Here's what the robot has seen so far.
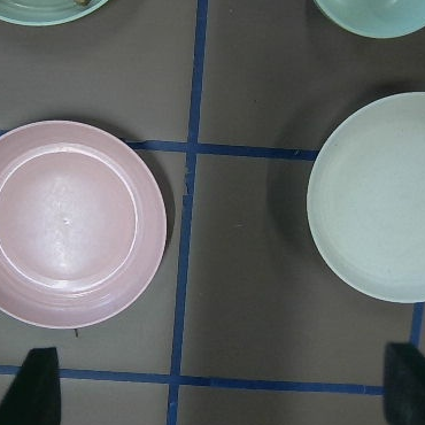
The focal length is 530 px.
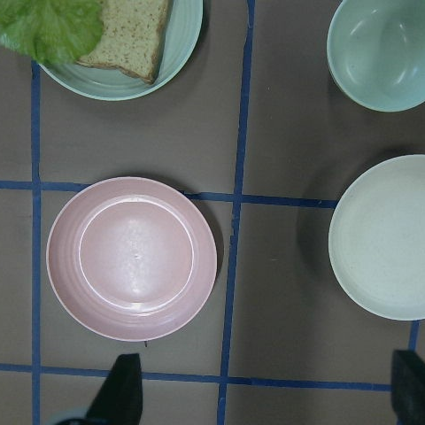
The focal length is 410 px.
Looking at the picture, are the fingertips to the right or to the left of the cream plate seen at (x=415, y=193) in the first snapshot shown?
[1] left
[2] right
1
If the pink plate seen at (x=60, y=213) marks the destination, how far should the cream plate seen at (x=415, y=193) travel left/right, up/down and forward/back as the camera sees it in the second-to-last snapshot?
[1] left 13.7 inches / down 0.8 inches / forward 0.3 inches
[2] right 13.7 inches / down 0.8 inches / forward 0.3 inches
1
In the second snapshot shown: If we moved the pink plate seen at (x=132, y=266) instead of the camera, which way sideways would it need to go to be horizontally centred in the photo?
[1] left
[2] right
2
